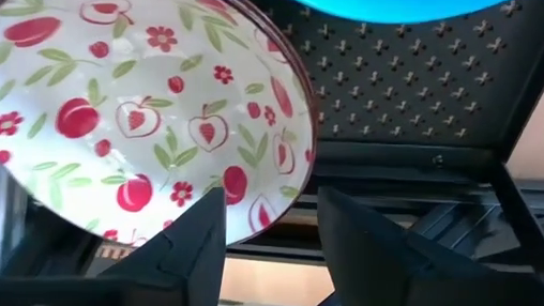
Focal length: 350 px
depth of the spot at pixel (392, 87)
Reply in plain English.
In camera coordinates, the spot at pixel (392, 87) has a depth of 6.7 inches.
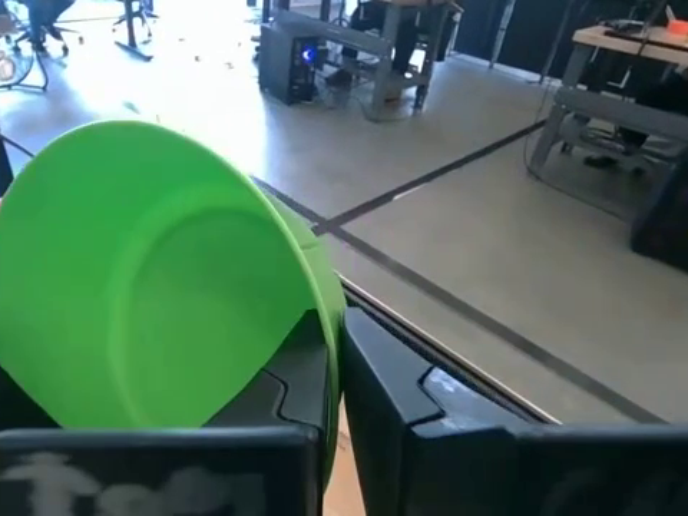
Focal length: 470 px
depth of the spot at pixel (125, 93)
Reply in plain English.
In camera coordinates, the spot at pixel (125, 93) has a depth of 136.0 inches.
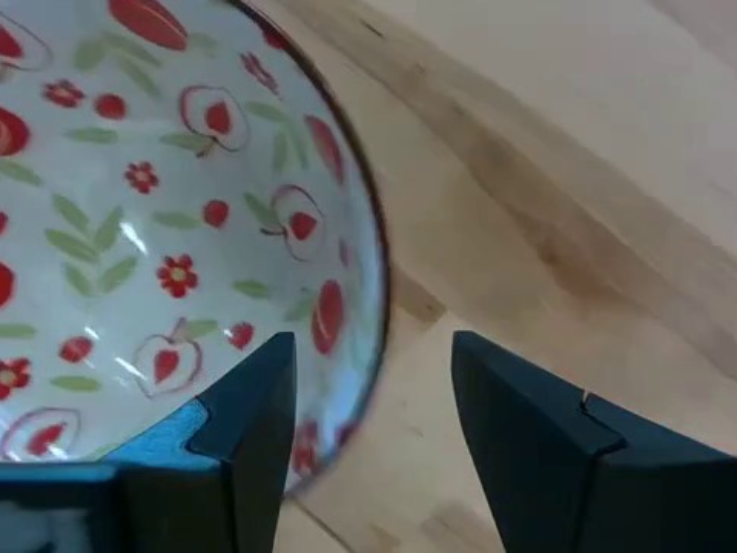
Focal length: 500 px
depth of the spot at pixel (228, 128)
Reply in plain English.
In camera coordinates, the spot at pixel (228, 128) has a depth of 5.5 inches.
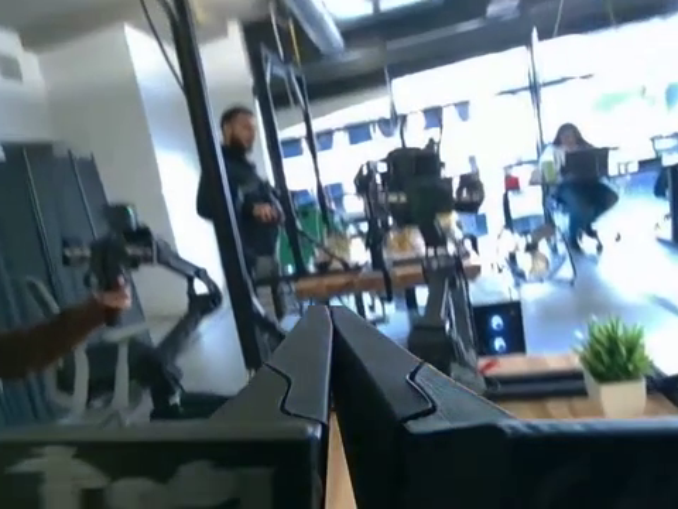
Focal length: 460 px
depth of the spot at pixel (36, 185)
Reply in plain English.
In camera coordinates, the spot at pixel (36, 185) has a depth of 117.9 inches.
